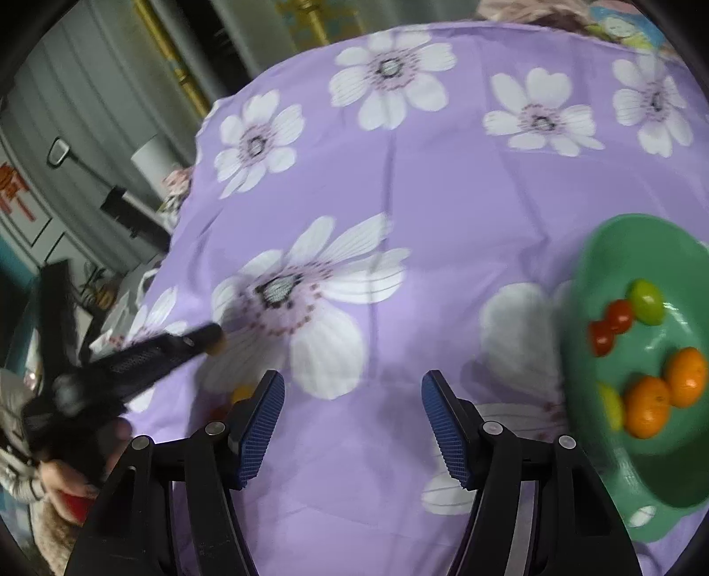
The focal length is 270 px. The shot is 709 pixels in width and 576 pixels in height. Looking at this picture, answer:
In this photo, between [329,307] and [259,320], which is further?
[259,320]

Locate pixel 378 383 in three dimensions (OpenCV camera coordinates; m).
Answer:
(0.019, 0.060, 0.200)

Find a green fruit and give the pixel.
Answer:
(648, 302)

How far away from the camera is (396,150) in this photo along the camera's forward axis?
38.7 centimetres

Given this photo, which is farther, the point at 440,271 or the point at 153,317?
the point at 153,317

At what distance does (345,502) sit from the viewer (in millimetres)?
153

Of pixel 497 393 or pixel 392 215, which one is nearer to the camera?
pixel 497 393

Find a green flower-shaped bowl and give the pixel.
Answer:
[597, 265]

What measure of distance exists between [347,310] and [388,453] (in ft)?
0.39

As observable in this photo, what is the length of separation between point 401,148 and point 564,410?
0.42 meters

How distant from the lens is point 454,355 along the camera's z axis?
0.18 meters

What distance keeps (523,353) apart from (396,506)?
0.424ft

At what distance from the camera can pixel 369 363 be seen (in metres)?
0.21

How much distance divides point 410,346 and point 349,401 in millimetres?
63

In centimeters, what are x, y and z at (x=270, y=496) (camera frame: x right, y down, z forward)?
(-6.5, 15.1, 16.9)

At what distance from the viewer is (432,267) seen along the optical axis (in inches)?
8.23

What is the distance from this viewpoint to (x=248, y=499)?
17.1 centimetres

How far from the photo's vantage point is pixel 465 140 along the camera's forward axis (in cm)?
34.9

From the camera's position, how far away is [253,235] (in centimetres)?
38.3
